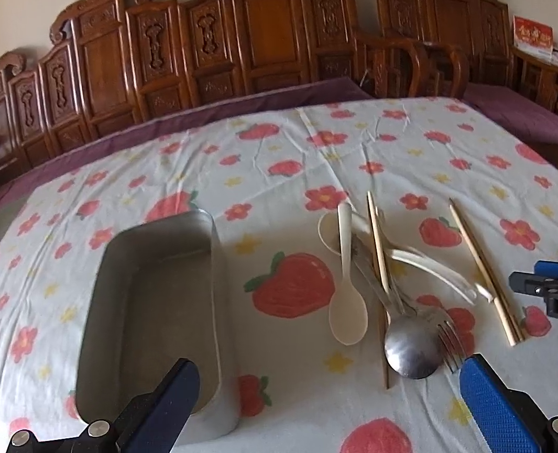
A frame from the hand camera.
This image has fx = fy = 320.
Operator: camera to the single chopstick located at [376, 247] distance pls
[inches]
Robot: 11.4
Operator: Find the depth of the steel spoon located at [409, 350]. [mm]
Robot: 212
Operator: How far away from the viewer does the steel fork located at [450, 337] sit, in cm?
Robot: 21.3
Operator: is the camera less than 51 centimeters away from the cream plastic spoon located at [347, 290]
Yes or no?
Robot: yes
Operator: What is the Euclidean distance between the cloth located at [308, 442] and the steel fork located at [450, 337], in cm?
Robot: 13.5
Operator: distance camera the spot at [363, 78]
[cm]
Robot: 108.7
